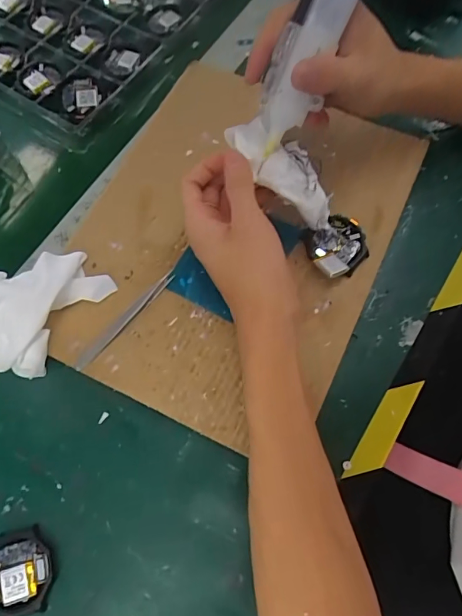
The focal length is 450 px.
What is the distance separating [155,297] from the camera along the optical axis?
14.60 inches

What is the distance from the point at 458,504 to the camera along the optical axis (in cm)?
43.8

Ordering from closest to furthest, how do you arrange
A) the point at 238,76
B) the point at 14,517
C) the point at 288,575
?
the point at 288,575, the point at 14,517, the point at 238,76

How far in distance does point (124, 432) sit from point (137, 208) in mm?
193

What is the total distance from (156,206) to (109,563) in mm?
284

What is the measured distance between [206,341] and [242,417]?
66 mm

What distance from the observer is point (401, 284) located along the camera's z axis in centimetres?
38.3

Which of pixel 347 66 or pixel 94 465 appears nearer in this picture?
pixel 347 66

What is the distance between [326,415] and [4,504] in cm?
24.9

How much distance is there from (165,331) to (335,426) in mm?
152

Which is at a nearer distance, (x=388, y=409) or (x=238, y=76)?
(x=388, y=409)

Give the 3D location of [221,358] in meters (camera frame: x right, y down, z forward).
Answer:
(-0.008, 0.040, 0.357)

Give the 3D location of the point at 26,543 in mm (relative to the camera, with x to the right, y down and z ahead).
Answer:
(-144, 166, 318)

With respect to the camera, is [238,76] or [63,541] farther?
[238,76]

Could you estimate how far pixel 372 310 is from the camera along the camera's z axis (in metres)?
0.376

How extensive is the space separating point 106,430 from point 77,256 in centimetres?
14.4

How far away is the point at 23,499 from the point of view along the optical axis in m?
0.335

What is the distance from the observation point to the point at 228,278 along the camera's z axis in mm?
289

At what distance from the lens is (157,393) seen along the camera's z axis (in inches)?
13.72

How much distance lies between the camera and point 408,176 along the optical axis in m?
0.414

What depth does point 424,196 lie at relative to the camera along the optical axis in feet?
1.356

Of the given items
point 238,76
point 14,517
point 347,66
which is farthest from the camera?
point 238,76

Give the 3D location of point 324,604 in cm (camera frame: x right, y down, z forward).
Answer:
(5.3, 16.7, 25.4)
